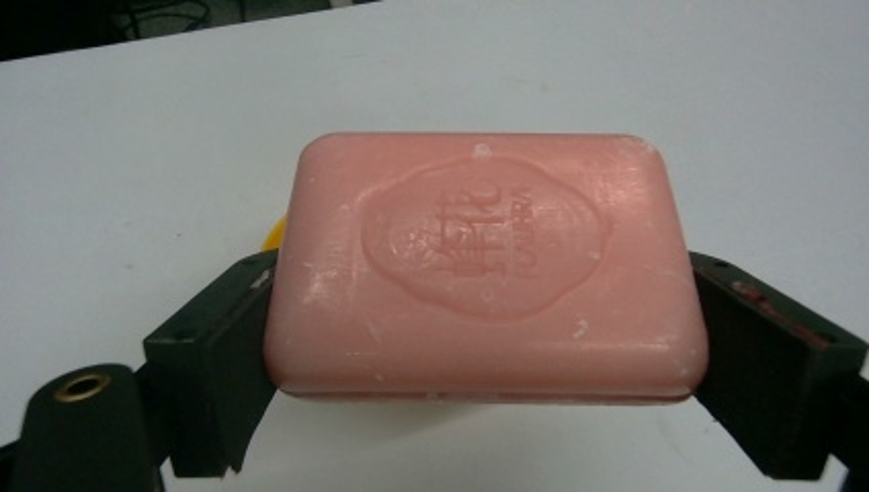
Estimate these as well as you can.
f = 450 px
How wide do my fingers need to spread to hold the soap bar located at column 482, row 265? 5 centimetres
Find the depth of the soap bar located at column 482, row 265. 8 centimetres
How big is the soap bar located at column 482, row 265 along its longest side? 7 centimetres
